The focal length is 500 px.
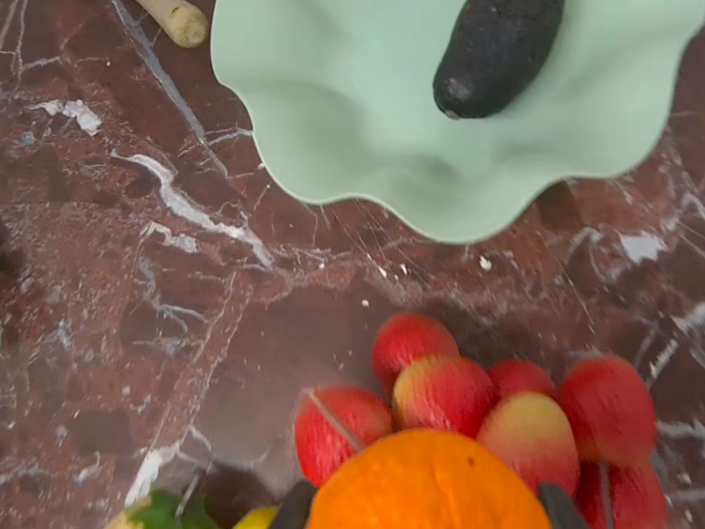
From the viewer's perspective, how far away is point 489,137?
10.18 inches

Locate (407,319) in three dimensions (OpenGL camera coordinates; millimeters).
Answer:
(26, -23, -233)

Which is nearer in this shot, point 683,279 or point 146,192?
point 683,279

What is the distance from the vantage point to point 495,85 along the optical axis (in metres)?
0.230

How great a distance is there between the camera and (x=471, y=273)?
0.832 ft

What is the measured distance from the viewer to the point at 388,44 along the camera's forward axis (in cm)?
28.6

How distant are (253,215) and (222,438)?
10.9 cm

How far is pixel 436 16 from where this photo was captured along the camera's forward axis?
0.280 m

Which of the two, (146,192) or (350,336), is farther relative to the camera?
(146,192)

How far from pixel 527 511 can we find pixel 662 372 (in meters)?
0.185

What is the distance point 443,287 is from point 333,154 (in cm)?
8.5

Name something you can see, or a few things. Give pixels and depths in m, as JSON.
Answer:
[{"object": "avocado", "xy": [502, 29], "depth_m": 0.223}]

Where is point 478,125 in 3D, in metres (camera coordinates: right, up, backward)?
(0.069, 0.071, -0.262)

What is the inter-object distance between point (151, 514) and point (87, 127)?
0.221 metres

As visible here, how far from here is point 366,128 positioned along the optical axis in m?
0.278

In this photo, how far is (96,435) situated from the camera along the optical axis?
286mm

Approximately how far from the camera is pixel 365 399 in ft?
0.630
